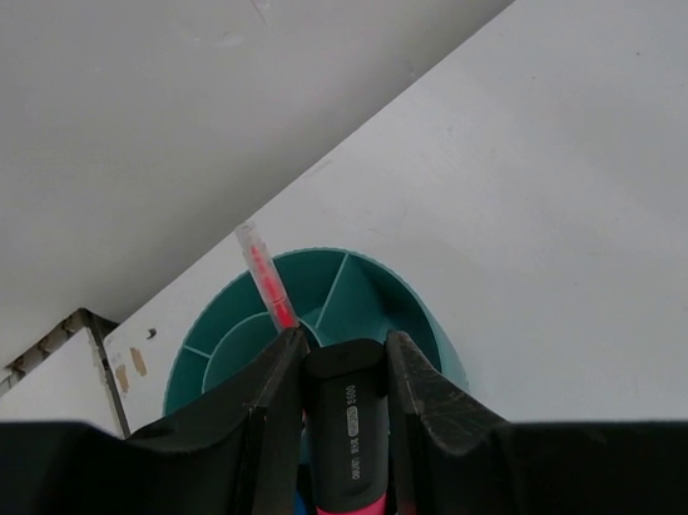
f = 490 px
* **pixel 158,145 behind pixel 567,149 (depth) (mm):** 54
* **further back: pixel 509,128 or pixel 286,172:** pixel 286,172
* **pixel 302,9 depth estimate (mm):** 362
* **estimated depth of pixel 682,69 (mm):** 315
